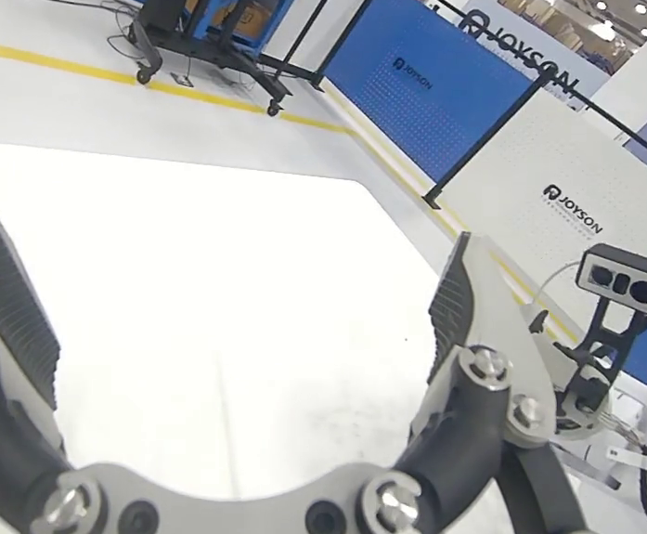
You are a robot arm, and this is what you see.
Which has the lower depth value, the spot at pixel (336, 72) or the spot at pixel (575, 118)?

The spot at pixel (575, 118)

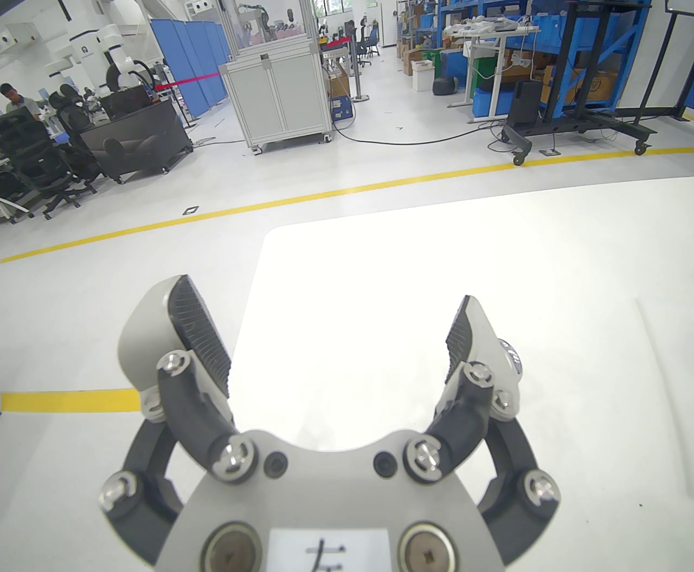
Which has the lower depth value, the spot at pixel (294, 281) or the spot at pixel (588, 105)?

The spot at pixel (294, 281)

